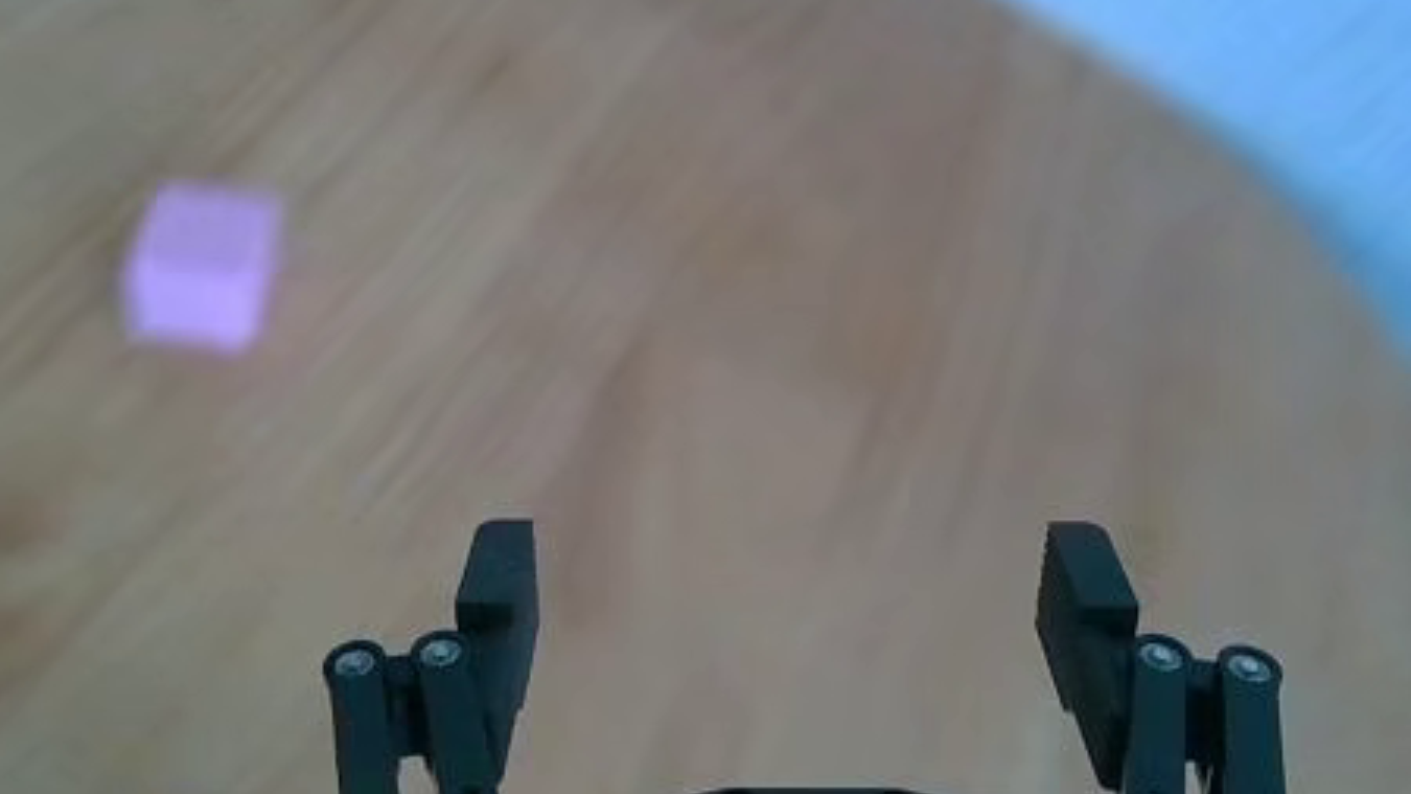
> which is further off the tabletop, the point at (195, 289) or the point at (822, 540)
the point at (195, 289)
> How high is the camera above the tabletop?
roughly 30.0 centimeters
